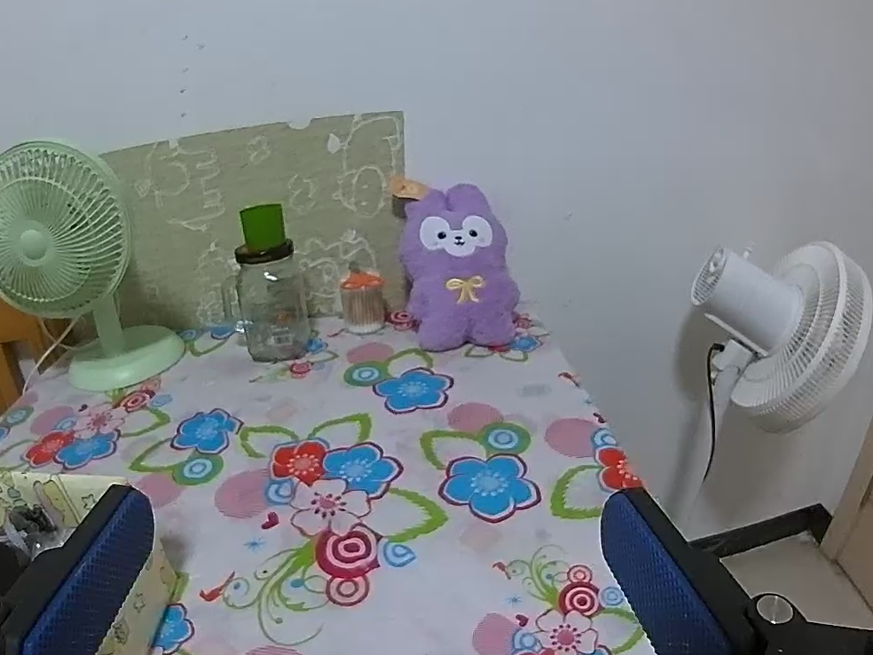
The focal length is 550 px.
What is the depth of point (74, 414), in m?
0.587
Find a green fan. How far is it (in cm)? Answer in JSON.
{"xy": [51, 238], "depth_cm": 52.1}
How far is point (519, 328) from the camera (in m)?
0.700
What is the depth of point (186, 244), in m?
0.764
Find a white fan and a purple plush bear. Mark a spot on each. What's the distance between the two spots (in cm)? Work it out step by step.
White fan: pixel (801, 322), depth ~ 57.8 cm
Purple plush bear: pixel (456, 242), depth ~ 66.1 cm
Gap in the image plane ~ 49.0 cm
Depth gap = 66.1 - 57.8 = 8.3 cm
Total distance = sqrt(gap in the image plane**2 + depth gap**2) = sqrt(49.0**2 + 8.3**2) = 49.7 cm
